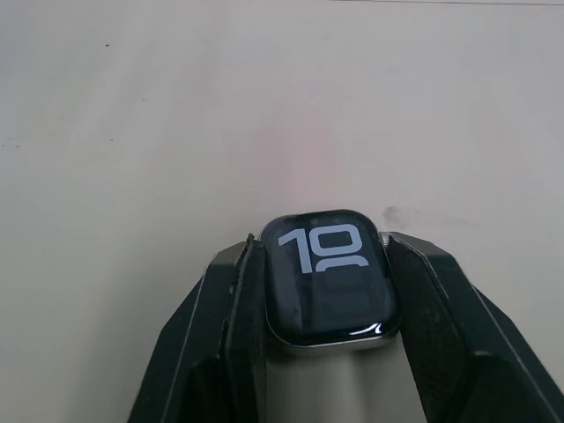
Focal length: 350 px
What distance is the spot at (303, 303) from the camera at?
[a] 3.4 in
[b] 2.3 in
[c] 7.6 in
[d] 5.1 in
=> [a]
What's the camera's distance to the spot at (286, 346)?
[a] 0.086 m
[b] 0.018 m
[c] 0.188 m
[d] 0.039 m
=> [a]
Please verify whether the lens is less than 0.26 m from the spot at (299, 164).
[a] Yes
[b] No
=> [a]
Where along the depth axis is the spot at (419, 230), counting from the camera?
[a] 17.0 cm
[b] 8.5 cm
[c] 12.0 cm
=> [c]
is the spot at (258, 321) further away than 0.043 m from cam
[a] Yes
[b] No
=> [a]
